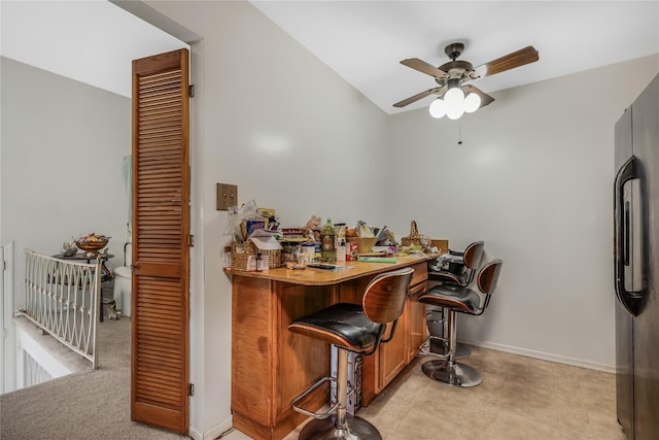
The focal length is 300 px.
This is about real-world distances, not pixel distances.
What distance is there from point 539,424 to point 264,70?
2.83m

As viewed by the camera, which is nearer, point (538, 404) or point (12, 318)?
point (538, 404)

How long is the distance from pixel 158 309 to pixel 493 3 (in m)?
2.76

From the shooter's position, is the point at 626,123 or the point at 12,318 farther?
the point at 12,318

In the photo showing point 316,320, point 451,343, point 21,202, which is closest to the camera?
point 316,320

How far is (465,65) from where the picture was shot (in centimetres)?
224

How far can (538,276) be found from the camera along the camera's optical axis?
2.86 m

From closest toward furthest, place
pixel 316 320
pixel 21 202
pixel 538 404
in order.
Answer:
pixel 316 320 < pixel 538 404 < pixel 21 202

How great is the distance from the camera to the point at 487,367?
2613mm

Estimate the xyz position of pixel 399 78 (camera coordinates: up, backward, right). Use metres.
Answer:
(1.33, -2.86, 0.65)

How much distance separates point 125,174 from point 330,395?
3612 mm

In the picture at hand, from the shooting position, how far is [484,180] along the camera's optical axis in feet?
10.3

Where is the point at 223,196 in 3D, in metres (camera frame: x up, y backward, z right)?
(0.14, -1.75, -0.61)

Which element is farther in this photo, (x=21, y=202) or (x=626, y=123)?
(x=21, y=202)

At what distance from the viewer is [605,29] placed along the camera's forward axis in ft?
7.00

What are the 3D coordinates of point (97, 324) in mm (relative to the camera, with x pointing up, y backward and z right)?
(-796, -2330, -1778)

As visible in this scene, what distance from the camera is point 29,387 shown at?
2.07 m

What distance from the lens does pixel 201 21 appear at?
1635mm

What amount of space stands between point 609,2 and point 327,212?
91.6 inches

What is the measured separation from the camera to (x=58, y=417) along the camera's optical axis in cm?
179

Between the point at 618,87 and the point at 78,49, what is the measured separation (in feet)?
15.0

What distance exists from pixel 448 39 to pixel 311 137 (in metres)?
1.26

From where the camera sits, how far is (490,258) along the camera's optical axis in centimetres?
306
